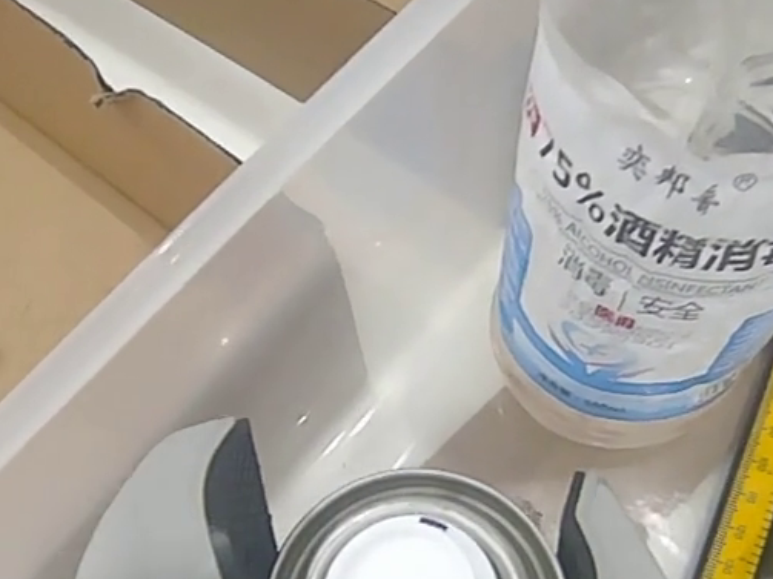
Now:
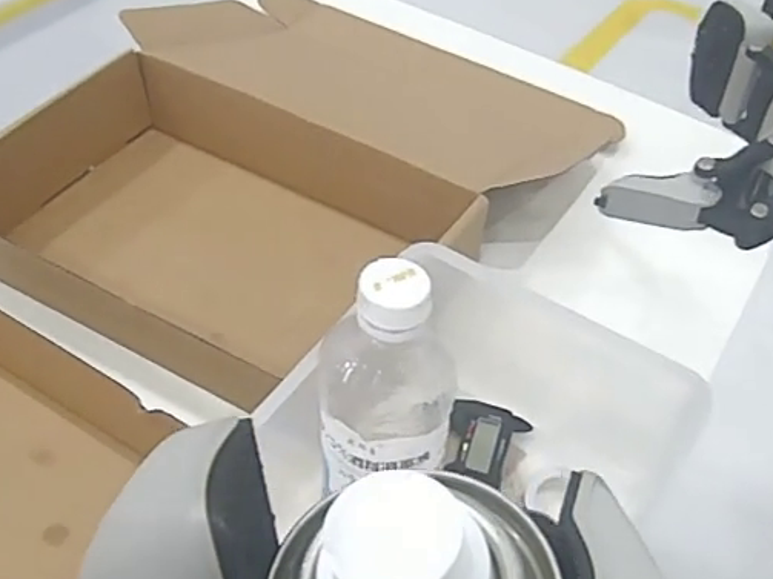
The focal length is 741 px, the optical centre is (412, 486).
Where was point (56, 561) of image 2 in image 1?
out of view
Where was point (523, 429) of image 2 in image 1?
out of view
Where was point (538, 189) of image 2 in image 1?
out of view
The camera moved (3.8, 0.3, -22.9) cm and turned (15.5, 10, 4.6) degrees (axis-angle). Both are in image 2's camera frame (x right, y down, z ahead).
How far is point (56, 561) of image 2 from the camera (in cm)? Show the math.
In image 1: out of view, so can't triangulate
Estimated depth ~ 41.9 cm
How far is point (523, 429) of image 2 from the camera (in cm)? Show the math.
In image 1: out of view, so can't triangulate
Estimated depth ~ 48.4 cm
